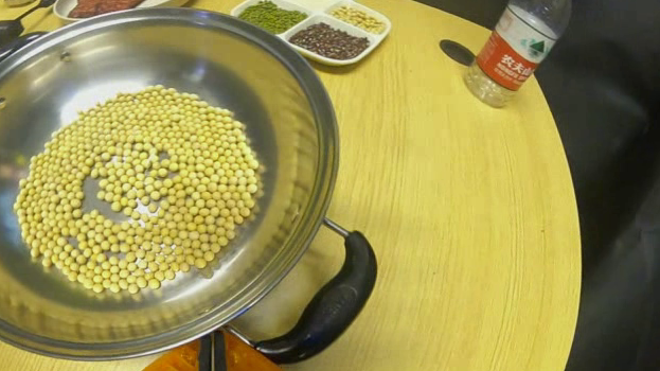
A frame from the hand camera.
How far back from the lens is the point at (457, 37)? Give it in centimetres. Roughly is fine. Spell it out.
forty-four centimetres

Work out how far the point at (438, 359) is from the camera's viewpoint. Give it in centimetres. Roughly is fine. Spell it out.
twenty centimetres

What depth would a depth sensor at the camera report for the point at (492, 234)? Give it in centimetres. Roughly is fine. Spell it out.
twenty-six centimetres

How far does the point at (139, 154) lie from the point of view of this shot? Give it in centimetres. Roughly is fine. Spell it out.
twenty centimetres

What's the z-distance of the point at (433, 304) from the camera? Give it in centimetres. Roughly is fine. Spell it out.
twenty-two centimetres

Is the camera closer to the point at (484, 277) than to the point at (97, 120)? Reply YES or NO.
NO

Any idea how far the point at (438, 359) is from the point at (492, 234)? Give it in centimetres. Roughly is fine. Spell it out.
twelve centimetres

